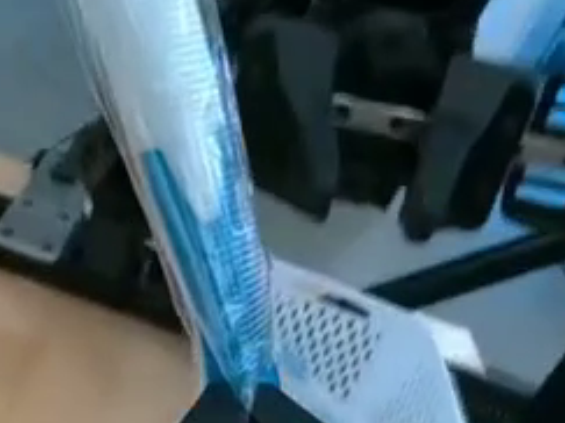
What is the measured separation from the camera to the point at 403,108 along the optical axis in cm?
28.4

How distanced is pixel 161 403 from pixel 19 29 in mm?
3499

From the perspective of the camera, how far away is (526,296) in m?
3.39

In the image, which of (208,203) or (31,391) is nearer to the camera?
(208,203)

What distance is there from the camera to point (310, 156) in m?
0.22

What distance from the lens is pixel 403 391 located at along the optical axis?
513 mm

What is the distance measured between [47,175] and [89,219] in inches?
3.50

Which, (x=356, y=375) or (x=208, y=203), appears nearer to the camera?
(x=208, y=203)

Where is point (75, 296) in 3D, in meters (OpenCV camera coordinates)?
(-0.149, 0.061, 0.526)

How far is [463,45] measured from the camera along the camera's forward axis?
0.29m

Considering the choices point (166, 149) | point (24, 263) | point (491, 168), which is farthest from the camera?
point (24, 263)

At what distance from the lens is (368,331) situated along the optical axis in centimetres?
52.5

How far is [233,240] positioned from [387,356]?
436 millimetres

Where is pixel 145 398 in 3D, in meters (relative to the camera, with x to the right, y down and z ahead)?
(-0.087, 0.119, 0.465)

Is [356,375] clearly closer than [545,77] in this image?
No

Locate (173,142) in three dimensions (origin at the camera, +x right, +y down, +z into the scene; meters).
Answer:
(-0.016, -0.010, 0.106)

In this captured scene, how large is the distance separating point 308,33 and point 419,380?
0.30 metres

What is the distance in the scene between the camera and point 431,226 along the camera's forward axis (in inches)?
8.47

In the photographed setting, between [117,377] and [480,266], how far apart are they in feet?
0.83

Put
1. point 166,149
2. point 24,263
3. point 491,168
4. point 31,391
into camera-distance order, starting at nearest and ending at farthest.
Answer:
point 166,149 → point 491,168 → point 31,391 → point 24,263

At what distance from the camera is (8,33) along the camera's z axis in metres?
3.50

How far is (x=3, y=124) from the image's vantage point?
2.63 meters

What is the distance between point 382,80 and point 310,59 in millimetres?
39
